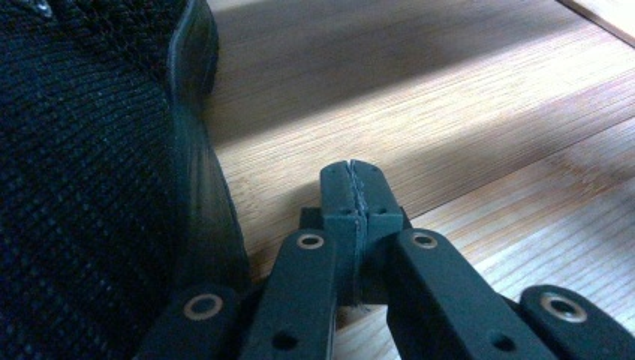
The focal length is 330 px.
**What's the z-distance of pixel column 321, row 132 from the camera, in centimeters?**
13.4

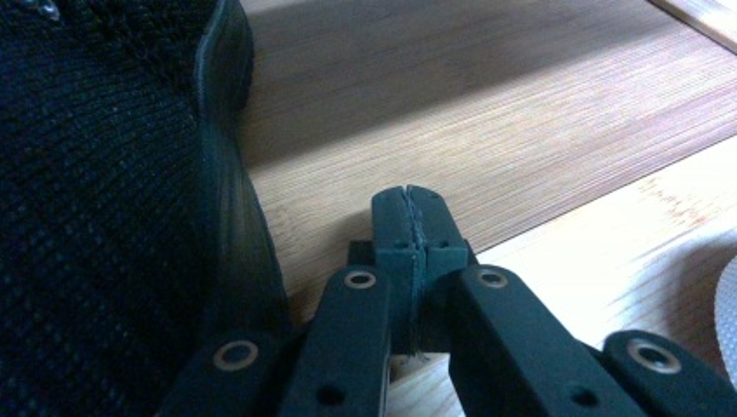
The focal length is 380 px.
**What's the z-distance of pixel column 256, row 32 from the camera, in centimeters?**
17.4

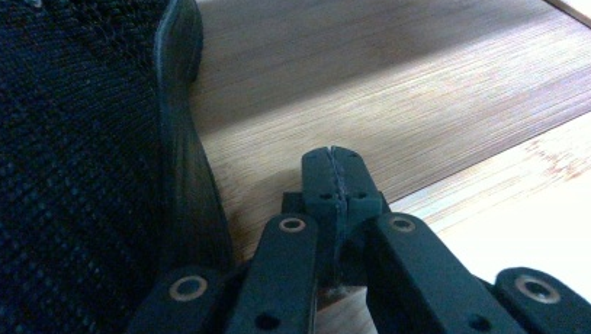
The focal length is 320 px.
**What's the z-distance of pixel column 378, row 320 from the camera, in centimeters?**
7.2

